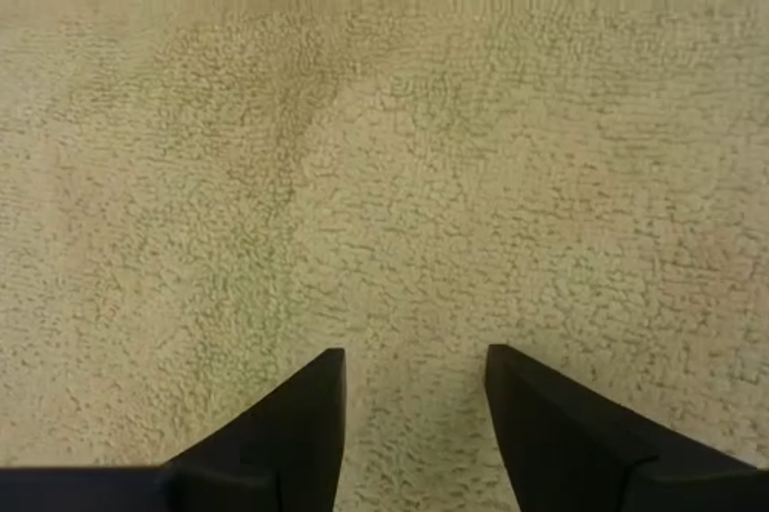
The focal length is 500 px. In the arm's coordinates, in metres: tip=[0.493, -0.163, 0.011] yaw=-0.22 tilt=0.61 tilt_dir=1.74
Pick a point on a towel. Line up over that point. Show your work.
Towel: at (248, 183)
Spot straight below the gripper: (420, 369)
Error right in the image ≈ -0.046 m
Error up in the image ≈ 0.052 m
Image right, in the arm's axes = (cos(yaw), sin(yaw)) = (cos(-0.22), sin(-0.22)) = (0.976, -0.218)
Image up, in the arm's axes = (-sin(yaw), cos(yaw)) = (0.218, 0.976)
Move = error right * image right + error up * image up = -0.046 * (0.976, -0.218) + 0.052 * (0.218, 0.976) = (-0.034, 0.061) m
Target = tip + move = (0.493, -0.163) + (-0.034, 0.061) = (0.459, -0.102) m
Length of the move = sqrt((-0.034)^2 + 0.061^2) = 0.070 m
Lined up before moving (within 0.02 m)? 0.070 >= 0.02, so no
